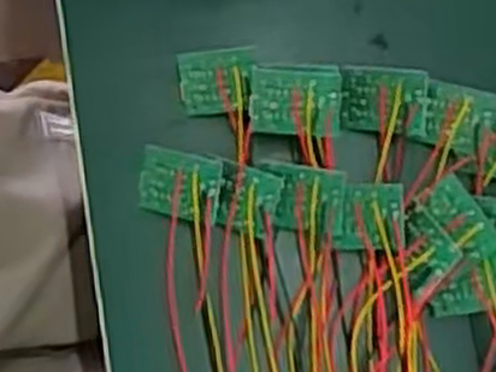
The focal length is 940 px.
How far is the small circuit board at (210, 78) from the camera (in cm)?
39.3
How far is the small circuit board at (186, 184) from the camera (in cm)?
38.2
